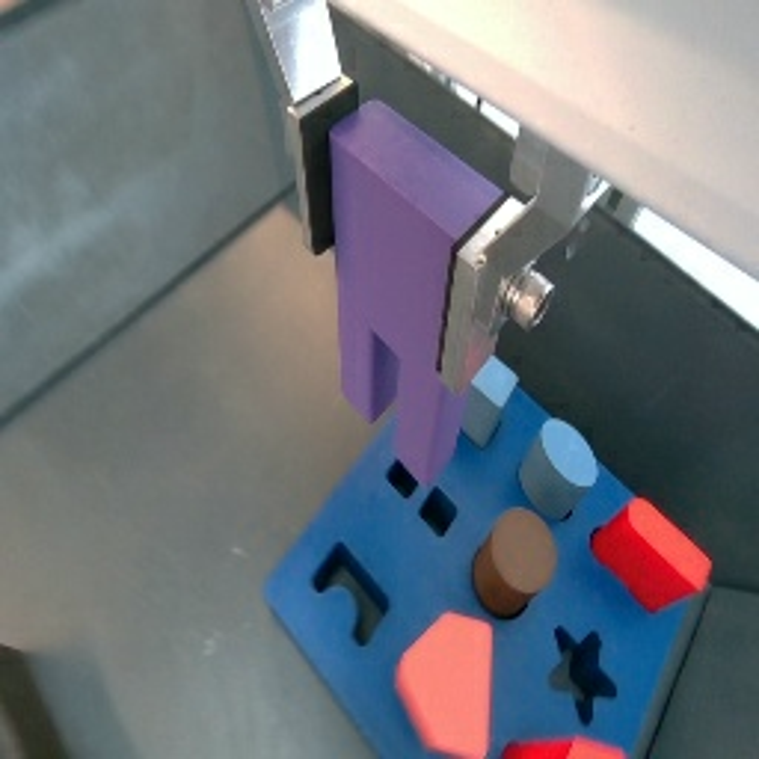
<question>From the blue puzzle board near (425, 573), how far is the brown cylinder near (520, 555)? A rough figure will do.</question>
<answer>0.07 m.</answer>
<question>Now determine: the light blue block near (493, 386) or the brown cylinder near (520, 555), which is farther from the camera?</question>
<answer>The light blue block.</answer>
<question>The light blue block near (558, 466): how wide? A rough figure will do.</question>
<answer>0.05 m.</answer>
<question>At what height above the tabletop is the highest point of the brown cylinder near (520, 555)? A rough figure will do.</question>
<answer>0.10 m.</answer>
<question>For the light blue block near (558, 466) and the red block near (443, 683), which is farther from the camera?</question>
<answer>The light blue block.</answer>
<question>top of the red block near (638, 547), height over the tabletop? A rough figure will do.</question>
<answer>0.10 m.</answer>
